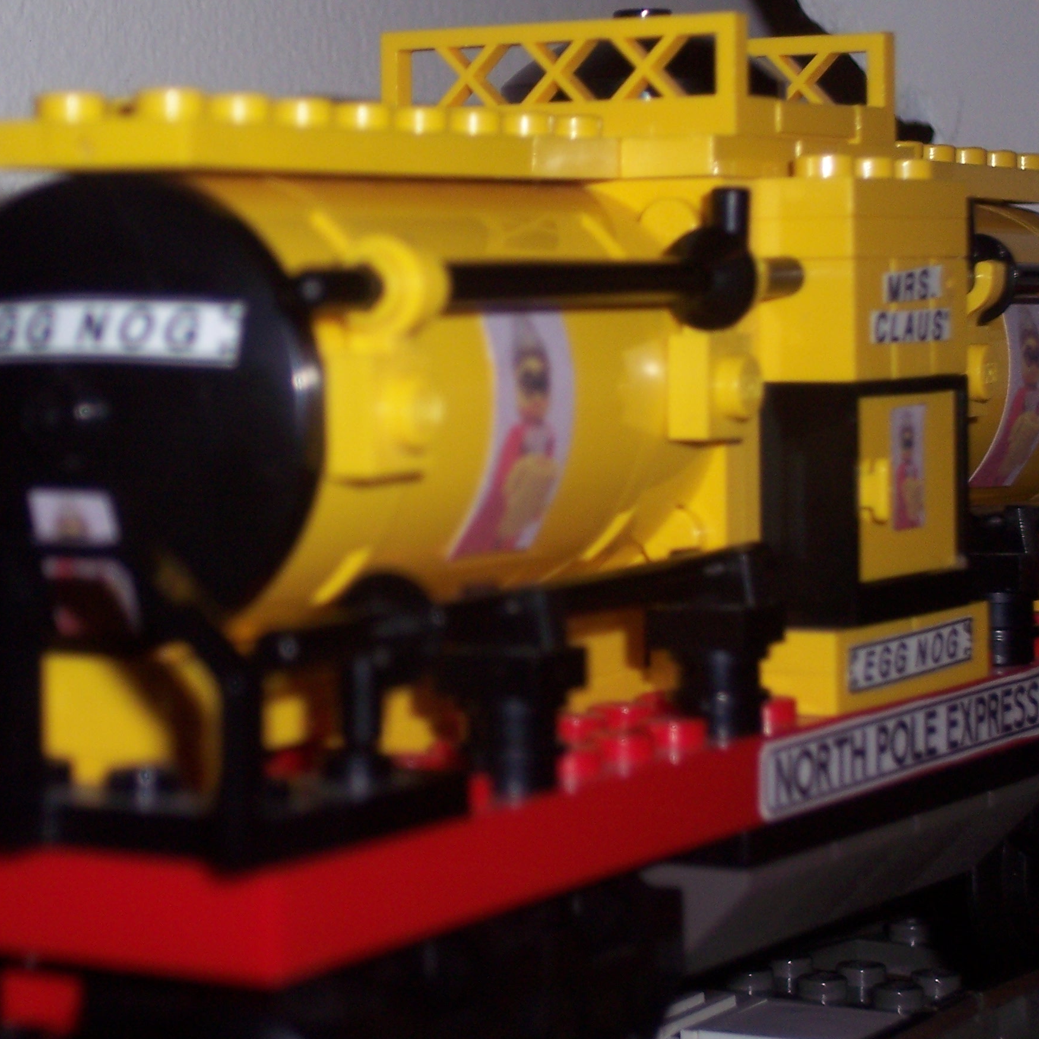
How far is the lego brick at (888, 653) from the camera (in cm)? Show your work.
Opposite edges: (761, 680), (987, 647)
Real span ≈ 1.9 cm
Span in pixels = √((987 - 761)² + (680 - 647)²) = 228 px
Focal length ≈ 3820 px
Distance = focal length · real span / span in pixels = 3820 · 1.9 / 228 = 31.8 cm
